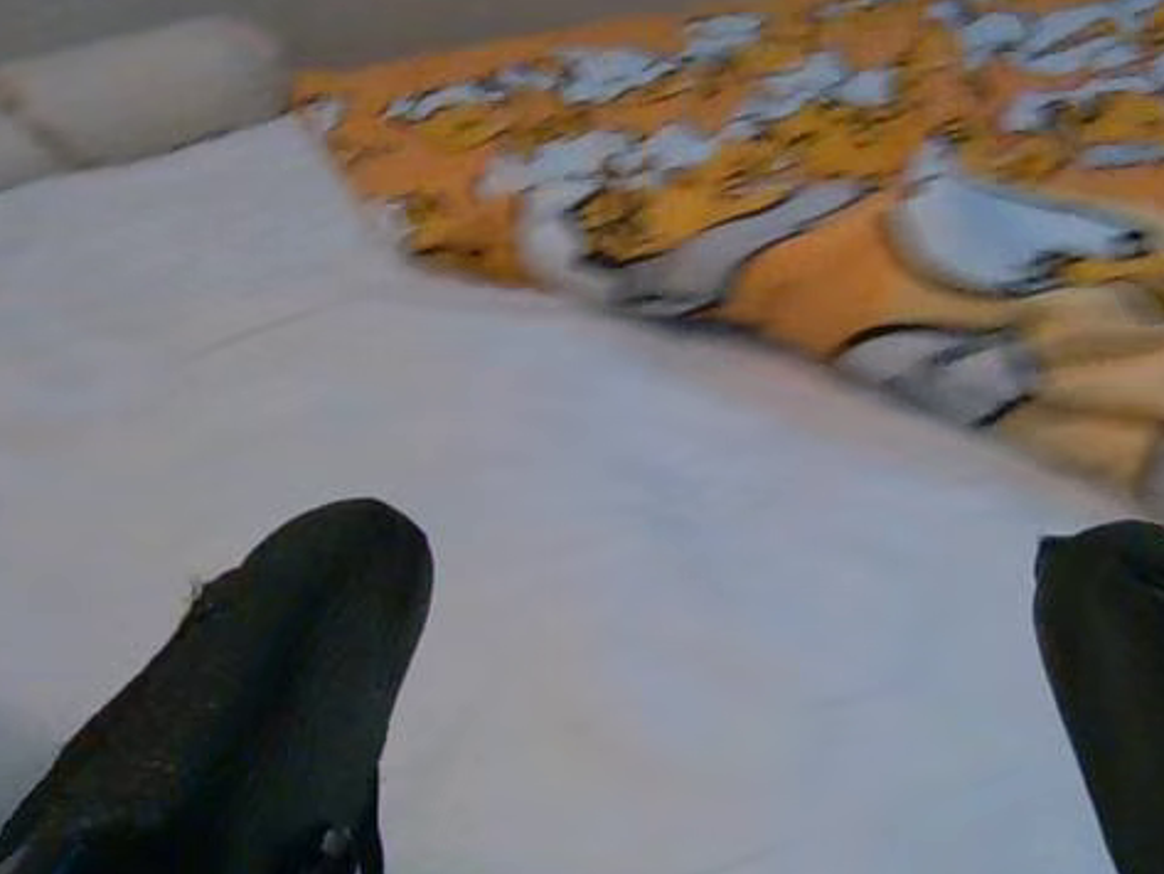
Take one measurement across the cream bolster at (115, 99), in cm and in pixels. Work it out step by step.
Physical size ≈ 26.0 cm
Endpoints: (20, 122), (284, 61)
Apparent size = √((284 - 20)² + (122 - 61)²) = 271 px
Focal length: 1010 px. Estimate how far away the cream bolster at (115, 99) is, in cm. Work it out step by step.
Depth = focal length × physical size / apparent size = 1010 × 26.0 / 271 = 96.9 cm
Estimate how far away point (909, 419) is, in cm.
46.1
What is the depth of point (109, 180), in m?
0.918
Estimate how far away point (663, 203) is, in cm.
57.5
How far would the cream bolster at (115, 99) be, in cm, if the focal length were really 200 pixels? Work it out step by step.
Depth = focal length × physical size / apparent size = 200 × 26.0 / 271 = 19.2 cm
